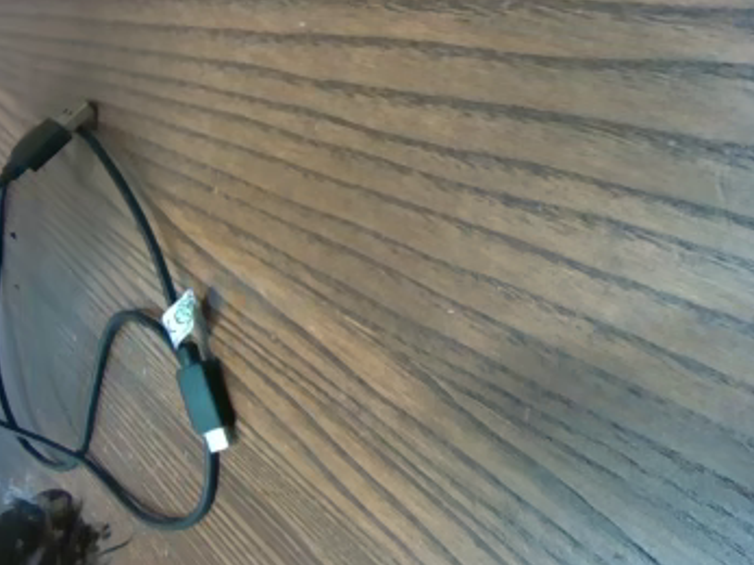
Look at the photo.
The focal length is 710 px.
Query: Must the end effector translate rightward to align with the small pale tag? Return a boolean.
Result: false
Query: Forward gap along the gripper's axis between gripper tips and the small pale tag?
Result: about 117 millimetres
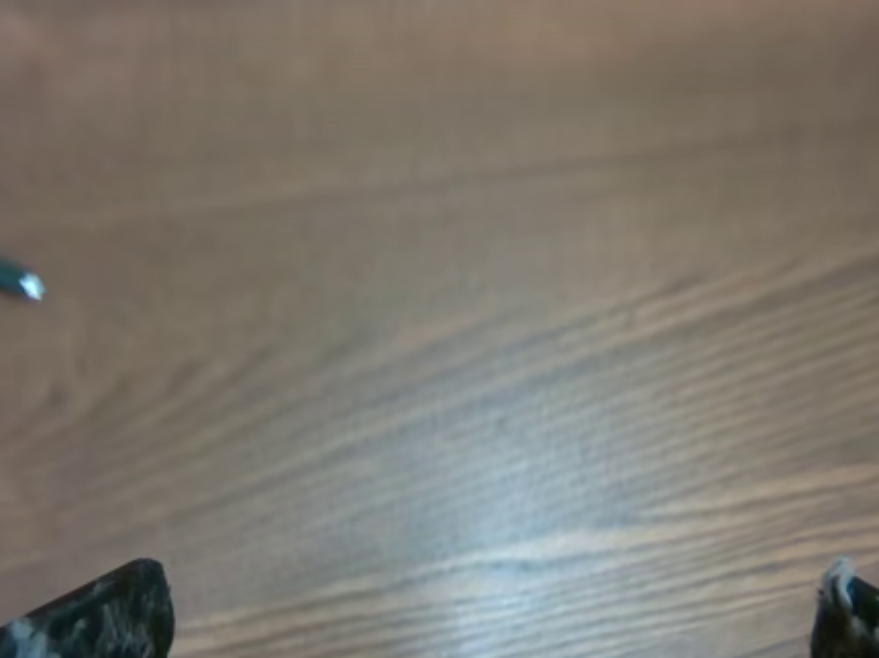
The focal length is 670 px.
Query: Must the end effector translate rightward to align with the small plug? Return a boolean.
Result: false
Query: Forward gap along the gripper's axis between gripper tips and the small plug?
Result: about 233 millimetres
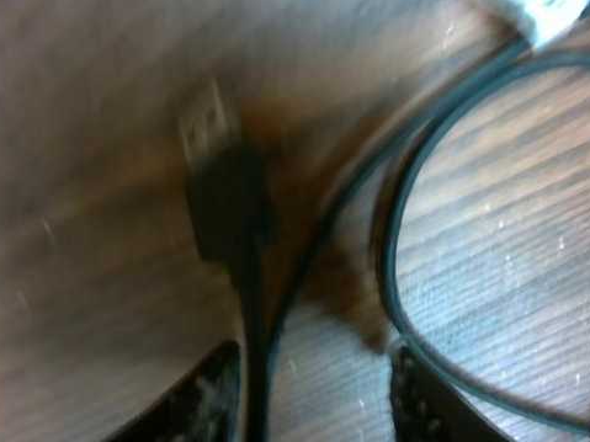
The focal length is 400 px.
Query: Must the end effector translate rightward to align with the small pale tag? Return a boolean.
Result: true
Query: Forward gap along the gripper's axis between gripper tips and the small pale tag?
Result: about 16 millimetres
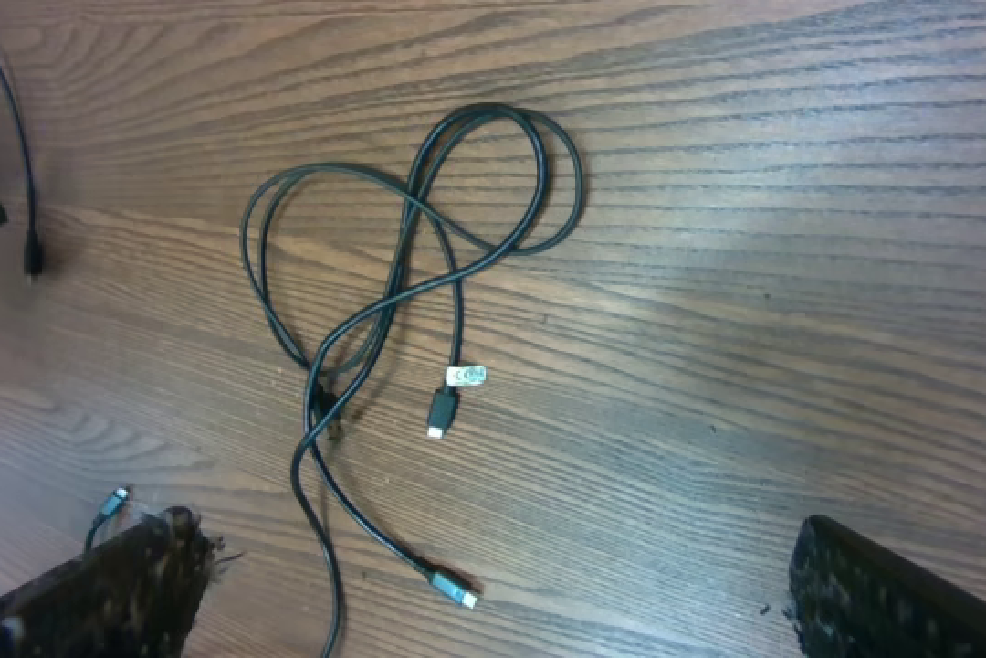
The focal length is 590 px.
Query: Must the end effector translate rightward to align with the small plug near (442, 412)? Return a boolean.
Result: false
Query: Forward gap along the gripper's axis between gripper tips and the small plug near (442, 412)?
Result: about 196 millimetres
